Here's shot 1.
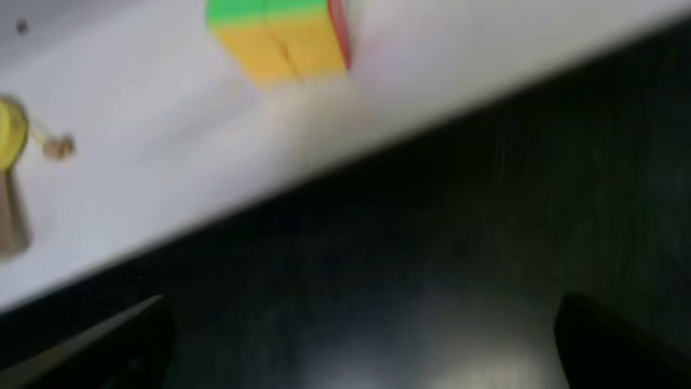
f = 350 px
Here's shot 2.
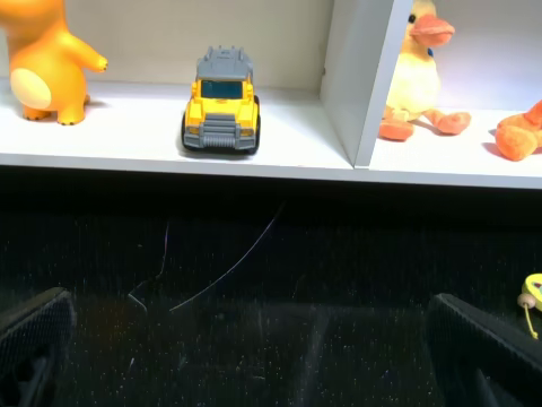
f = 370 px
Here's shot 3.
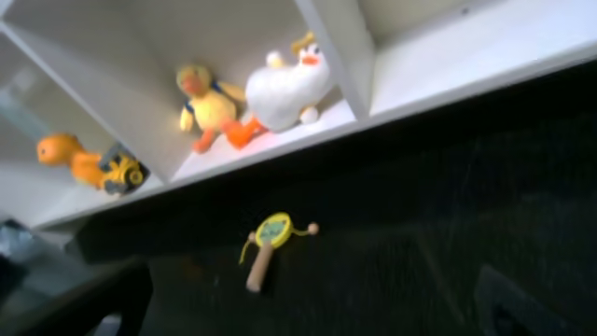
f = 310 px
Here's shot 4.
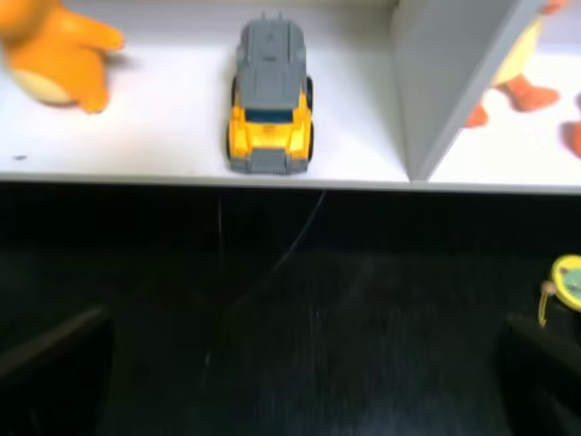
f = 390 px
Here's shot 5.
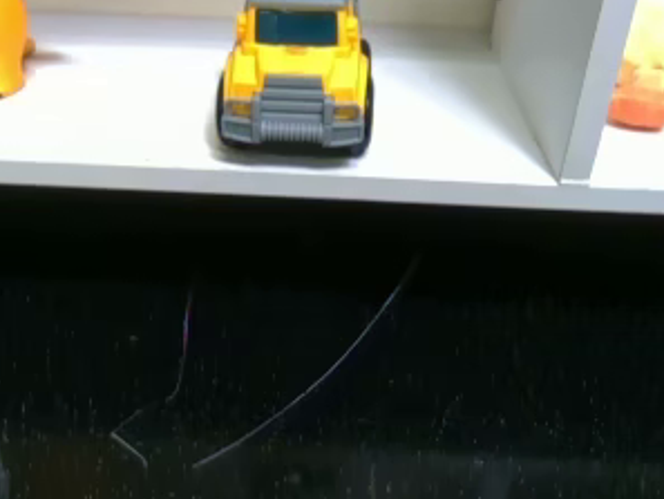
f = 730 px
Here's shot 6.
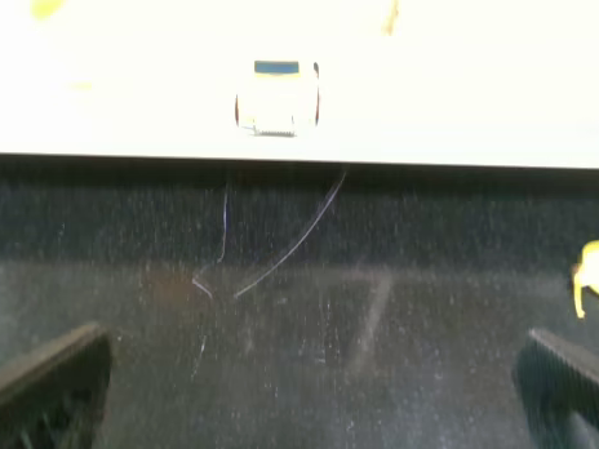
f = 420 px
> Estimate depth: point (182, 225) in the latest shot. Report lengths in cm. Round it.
Measured from the camera, point (182, 225) in the latest shot is 39 cm away.
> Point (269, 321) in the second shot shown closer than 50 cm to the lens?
yes
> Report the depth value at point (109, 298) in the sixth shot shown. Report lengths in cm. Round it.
Along the camera's viewing axis, point (109, 298) in the sixth shot shown is 33 cm out.
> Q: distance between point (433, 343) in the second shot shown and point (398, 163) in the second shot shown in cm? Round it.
The actual distance between point (433, 343) in the second shot shown and point (398, 163) in the second shot shown is close to 24 cm.
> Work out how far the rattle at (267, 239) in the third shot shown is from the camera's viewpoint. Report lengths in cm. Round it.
From the look of it, the rattle at (267, 239) in the third shot shown is 36 cm from the camera.
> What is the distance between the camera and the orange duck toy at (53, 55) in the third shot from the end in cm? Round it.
The camera is separated from the orange duck toy at (53, 55) in the third shot from the end by 26 cm.
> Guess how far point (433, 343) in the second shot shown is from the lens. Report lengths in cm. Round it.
Point (433, 343) in the second shot shown is at a depth of 10 cm.
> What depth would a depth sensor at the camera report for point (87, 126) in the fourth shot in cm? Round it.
Measured from the camera, point (87, 126) in the fourth shot is 31 cm away.
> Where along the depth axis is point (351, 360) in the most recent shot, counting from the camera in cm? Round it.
Relative to the camera, point (351, 360) in the most recent shot sits at a depth of 30 cm.
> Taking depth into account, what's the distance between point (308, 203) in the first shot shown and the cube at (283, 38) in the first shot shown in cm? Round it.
In the real scene, point (308, 203) in the first shot shown and the cube at (283, 38) in the first shot shown are separated by 13 cm, point to point.
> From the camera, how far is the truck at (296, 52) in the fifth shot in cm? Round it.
The truck at (296, 52) in the fifth shot sits 28 cm from the camera.
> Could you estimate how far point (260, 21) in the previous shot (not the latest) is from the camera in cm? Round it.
Point (260, 21) in the previous shot (not the latest) lies at roughly 27 cm from the camera.
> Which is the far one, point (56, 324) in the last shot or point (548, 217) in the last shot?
For point (56, 324) in the last shot versus point (548, 217) in the last shot, the deeper object is point (548, 217) in the last shot.
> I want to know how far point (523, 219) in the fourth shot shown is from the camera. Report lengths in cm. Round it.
The z-distance from the camera to point (523, 219) in the fourth shot shown is 40 cm.
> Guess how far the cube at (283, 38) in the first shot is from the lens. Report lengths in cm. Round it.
The cube at (283, 38) in the first shot has a depth from the camera of 15 cm.
